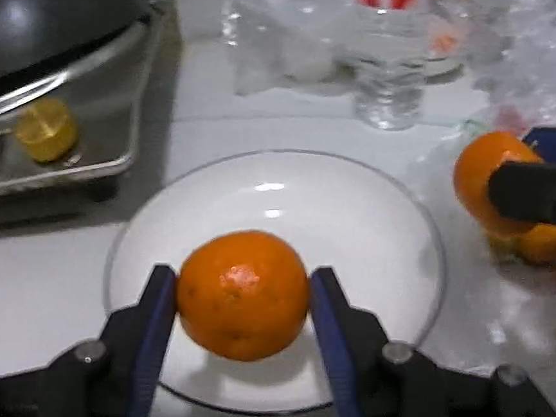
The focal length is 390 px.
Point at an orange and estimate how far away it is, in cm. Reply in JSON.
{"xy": [241, 293], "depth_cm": 10.7}
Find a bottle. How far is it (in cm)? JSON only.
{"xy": [387, 47], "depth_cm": 28.9}
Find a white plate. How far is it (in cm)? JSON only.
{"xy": [340, 212], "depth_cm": 24.2}
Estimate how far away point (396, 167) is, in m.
0.291
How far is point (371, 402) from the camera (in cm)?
6.7
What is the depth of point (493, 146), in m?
0.116
